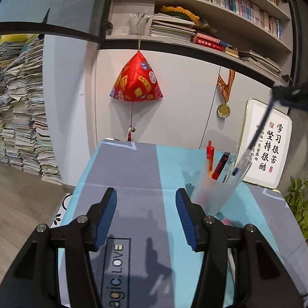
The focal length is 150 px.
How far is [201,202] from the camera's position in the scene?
24.6 centimetres

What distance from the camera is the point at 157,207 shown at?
26.6cm

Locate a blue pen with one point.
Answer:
(258, 132)

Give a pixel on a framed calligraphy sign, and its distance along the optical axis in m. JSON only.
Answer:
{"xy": [268, 151], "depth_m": 0.333}

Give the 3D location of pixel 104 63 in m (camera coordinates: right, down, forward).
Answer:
(-0.200, -0.374, 0.484)

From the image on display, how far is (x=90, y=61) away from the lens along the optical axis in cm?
45.7

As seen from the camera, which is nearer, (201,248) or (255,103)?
(201,248)

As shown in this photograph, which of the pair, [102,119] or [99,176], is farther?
[102,119]

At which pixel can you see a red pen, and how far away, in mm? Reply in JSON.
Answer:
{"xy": [209, 154], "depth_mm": 235}

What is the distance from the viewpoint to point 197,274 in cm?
15.9

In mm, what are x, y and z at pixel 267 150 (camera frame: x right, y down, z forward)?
(335, -12, 334)

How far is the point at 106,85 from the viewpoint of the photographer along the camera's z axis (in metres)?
0.540

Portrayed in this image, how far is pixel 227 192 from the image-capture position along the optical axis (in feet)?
0.713

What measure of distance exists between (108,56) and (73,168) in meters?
0.601

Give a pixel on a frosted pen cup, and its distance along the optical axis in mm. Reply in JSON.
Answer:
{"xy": [212, 193], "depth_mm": 223}

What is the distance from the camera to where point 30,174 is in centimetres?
85.1

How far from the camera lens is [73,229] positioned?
63mm

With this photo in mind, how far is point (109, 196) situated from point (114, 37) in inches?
24.68

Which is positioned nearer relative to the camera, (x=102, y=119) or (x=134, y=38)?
(x=134, y=38)

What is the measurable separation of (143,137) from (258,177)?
1.681 ft

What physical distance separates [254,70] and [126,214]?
78.5cm
